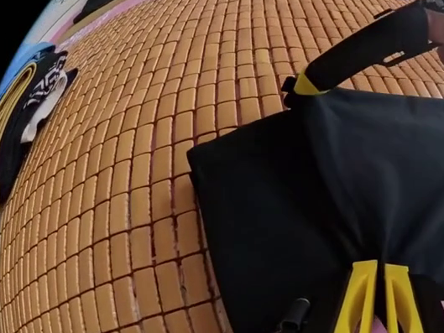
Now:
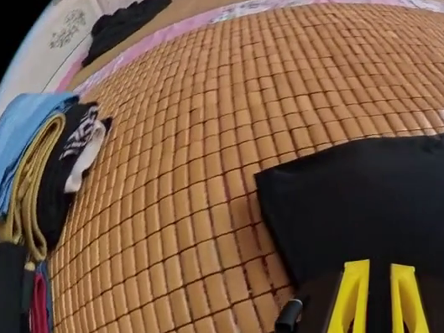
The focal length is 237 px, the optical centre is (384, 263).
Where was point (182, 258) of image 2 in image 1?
[96, 214]
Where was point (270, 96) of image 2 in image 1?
[228, 48]
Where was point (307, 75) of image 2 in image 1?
[274, 31]
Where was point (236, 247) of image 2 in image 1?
[148, 203]
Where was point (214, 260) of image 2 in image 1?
[123, 217]
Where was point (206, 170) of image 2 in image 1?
[140, 117]
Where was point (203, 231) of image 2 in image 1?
[119, 183]
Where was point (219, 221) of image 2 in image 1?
[136, 171]
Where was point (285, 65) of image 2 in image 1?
[254, 22]
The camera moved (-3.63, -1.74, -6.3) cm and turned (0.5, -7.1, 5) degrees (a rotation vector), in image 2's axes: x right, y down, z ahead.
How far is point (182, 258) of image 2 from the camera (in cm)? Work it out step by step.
Match in image 1: (96, 214)
Lens distortion: too large to triangulate
Estimated depth ≈ 21.6 cm
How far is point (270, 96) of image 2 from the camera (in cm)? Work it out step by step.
Match in image 1: (228, 48)
Lens distortion: too large to triangulate
Estimated depth ≈ 30.1 cm
